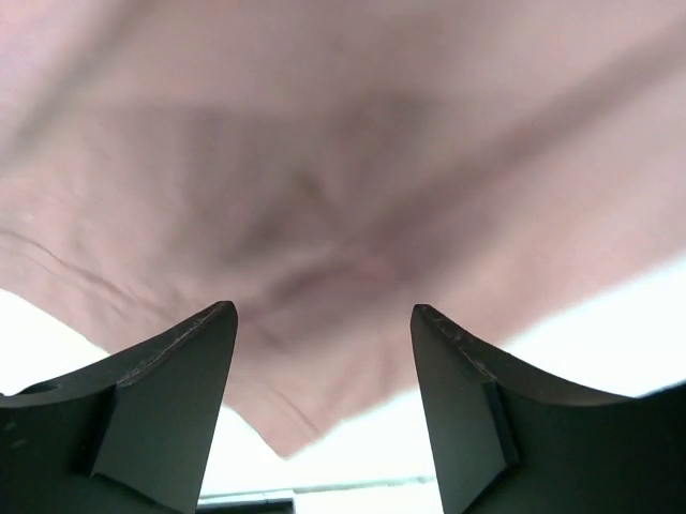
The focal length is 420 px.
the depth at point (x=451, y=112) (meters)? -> 0.137 m
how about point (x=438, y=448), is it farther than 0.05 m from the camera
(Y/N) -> Y
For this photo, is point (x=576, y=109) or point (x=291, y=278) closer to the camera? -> Point (x=576, y=109)
